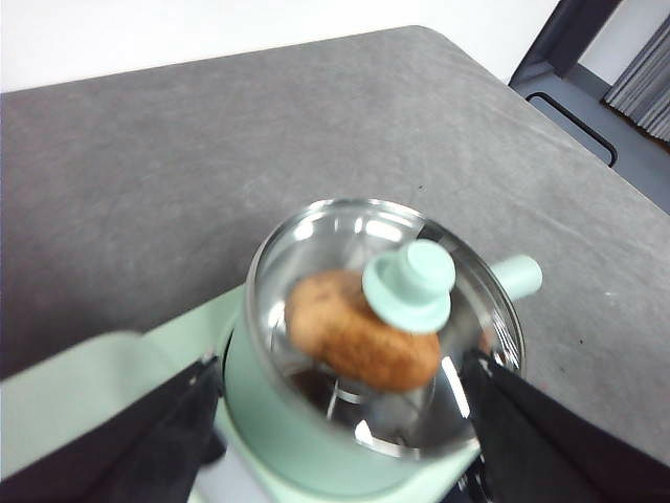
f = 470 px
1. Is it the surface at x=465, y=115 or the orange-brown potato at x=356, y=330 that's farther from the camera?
The surface at x=465, y=115
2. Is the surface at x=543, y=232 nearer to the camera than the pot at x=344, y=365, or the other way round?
The pot at x=344, y=365
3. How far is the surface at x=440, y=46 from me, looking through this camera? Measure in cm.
83.7 centimeters
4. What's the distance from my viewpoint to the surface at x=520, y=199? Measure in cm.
62.8 centimeters
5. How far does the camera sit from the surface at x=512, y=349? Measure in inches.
10.4 inches
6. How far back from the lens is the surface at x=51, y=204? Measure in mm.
394 millimeters
